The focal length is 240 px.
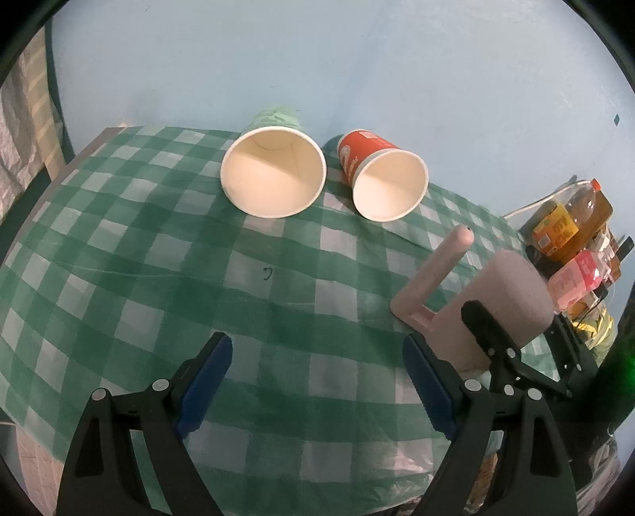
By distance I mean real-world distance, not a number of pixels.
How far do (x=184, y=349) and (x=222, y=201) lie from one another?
139mm

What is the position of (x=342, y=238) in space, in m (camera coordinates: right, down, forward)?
(0.026, -0.027, 0.231)

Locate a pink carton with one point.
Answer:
[570,284]

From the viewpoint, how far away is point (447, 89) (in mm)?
233

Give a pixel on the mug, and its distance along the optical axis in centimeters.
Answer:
(504, 302), 11.3 centimeters

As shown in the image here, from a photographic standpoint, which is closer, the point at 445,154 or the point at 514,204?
the point at 445,154

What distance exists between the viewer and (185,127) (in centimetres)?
27.5

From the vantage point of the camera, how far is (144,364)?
0.118 m

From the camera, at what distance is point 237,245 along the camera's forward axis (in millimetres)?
189

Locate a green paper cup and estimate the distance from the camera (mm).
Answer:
[274,175], 225 mm

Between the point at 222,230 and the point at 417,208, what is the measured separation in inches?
10.14

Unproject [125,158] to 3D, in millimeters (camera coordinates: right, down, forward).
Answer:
(-230, -130, 204)

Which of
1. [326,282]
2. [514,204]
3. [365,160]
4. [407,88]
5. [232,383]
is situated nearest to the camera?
[232,383]

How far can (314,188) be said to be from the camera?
0.676 feet

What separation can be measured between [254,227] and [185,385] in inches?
6.20

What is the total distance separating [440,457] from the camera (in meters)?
0.134

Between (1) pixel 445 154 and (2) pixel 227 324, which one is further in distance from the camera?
(1) pixel 445 154

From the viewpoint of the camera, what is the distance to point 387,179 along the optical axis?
0.887 feet

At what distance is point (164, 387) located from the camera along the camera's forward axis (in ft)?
0.211

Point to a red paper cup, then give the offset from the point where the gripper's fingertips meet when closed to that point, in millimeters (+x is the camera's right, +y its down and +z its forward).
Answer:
(381, 175), offset (79, -145, 140)

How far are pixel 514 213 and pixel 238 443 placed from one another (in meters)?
0.622
